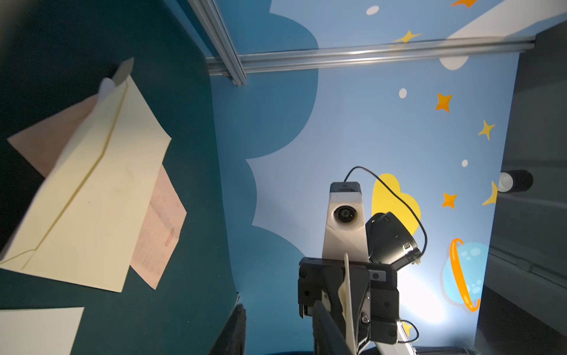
1. To bring the paper at pixel column 348, row 276 over to the small envelope at pixel column 92, row 190, does the robot need to move it down or up in the image?
up
2. After a forward step of 45mm, would the gripper's fingertips sit beyond the small envelope at pixel column 92, row 190?
no
3. Moving the paper at pixel column 348, row 276 horizontally to reach the small envelope at pixel column 92, row 190: right or left?
left
